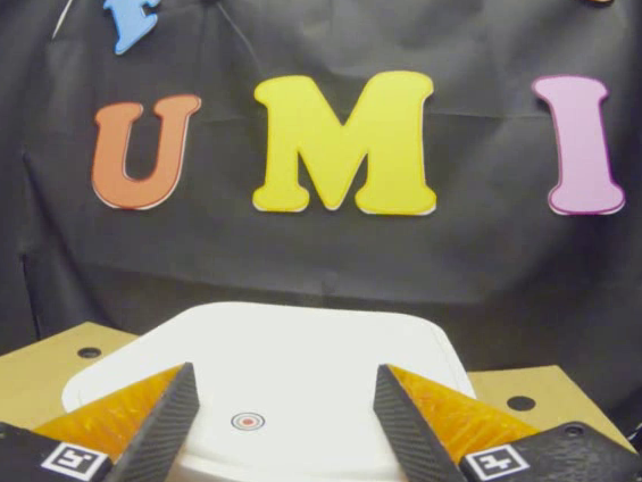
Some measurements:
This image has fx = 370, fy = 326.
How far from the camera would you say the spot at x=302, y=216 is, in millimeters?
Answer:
669 mm
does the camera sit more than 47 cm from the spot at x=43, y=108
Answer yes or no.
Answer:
Yes
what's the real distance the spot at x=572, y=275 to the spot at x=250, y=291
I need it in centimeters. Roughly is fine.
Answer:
63 cm
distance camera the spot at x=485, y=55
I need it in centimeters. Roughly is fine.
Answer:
56 cm
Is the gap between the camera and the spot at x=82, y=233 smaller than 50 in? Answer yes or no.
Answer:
Yes
